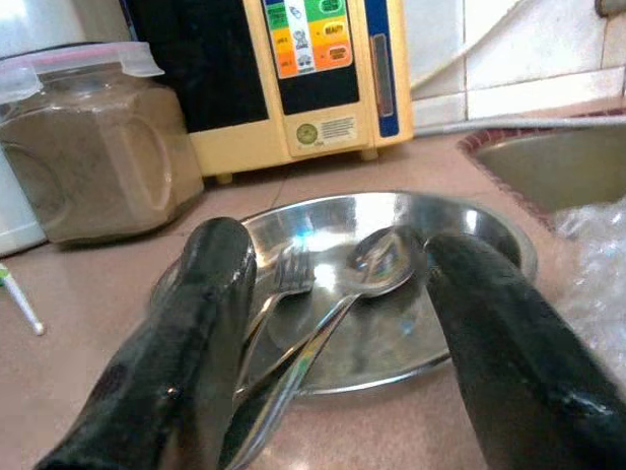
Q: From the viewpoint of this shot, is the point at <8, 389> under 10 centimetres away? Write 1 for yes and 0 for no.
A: 0
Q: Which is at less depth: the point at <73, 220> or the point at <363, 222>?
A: The point at <363, 222>
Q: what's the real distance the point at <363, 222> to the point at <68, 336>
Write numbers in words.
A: Seventeen centimetres
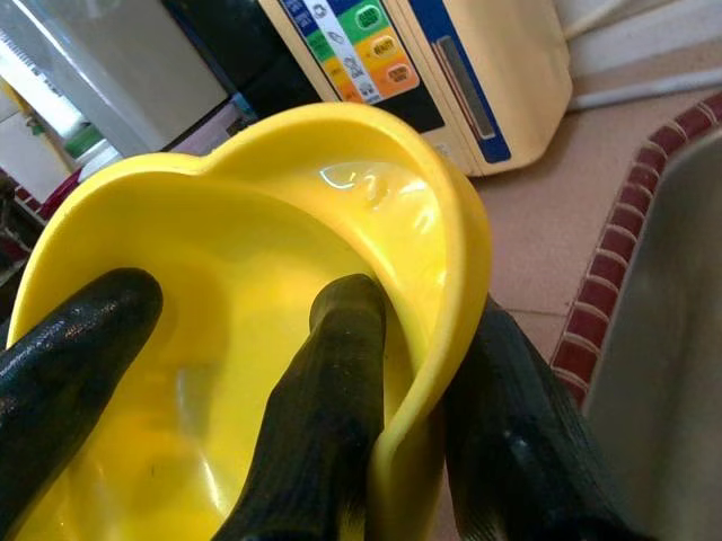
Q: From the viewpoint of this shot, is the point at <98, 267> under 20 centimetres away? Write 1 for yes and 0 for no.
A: 1
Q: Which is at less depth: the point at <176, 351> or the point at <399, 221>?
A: The point at <399, 221>
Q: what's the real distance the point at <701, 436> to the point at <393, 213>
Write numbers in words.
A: Thirty-one centimetres
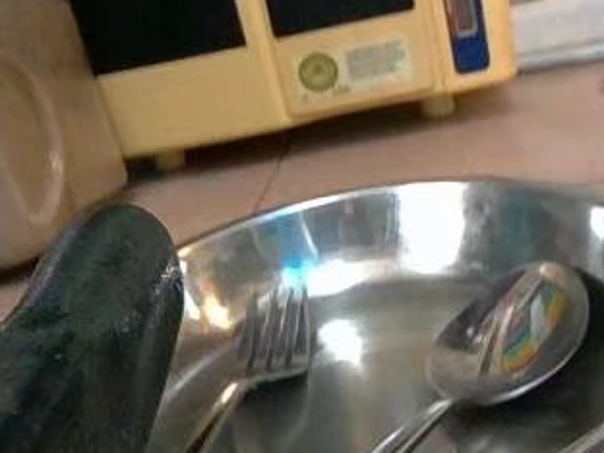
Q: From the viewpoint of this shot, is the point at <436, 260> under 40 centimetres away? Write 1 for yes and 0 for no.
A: 1
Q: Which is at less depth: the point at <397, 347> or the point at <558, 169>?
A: The point at <397, 347>
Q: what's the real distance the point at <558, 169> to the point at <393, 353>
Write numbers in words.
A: Sixteen centimetres
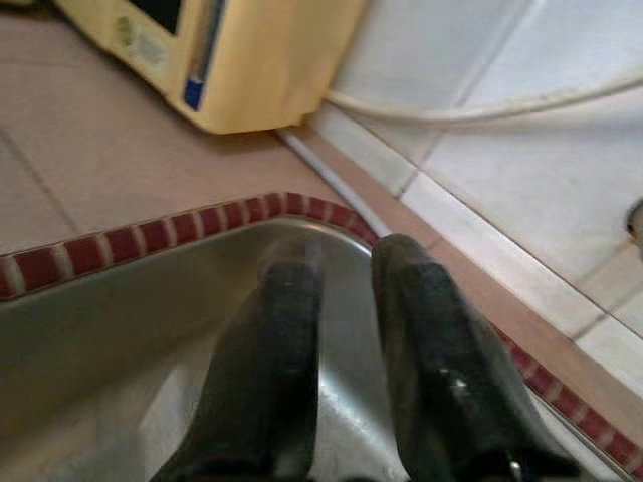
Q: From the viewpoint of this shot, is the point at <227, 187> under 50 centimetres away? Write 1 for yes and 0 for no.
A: 1
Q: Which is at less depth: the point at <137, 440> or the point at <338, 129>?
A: The point at <137, 440>
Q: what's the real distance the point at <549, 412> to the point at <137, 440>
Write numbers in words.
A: Twenty-eight centimetres
